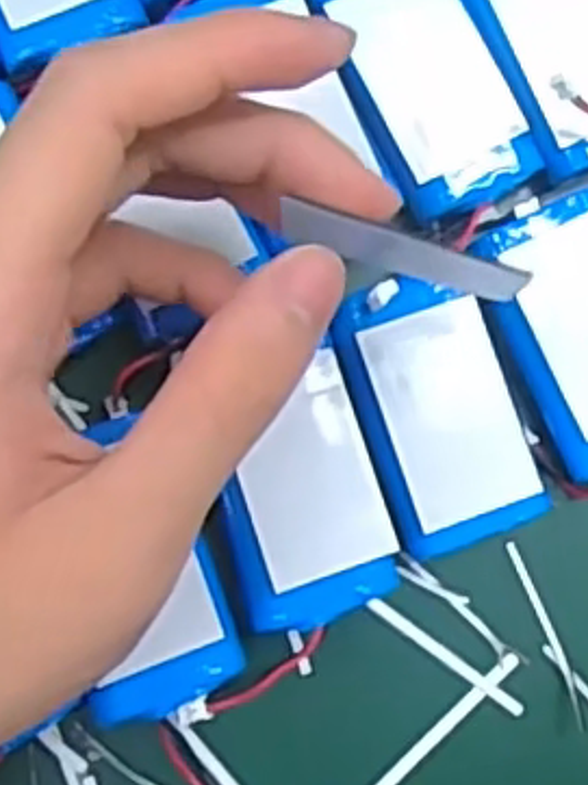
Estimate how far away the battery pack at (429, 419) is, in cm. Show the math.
Edge pixels: (391, 280), (482, 540)
True size ≈ 6.7 cm
Size in pixels = √((482 - 391)² + (540 - 280)²) = 275 px
Focal length ≈ 1210 px
Depth = focal length × true size / size in pixels = 1210 × 6.7 / 275 = 29.5 cm
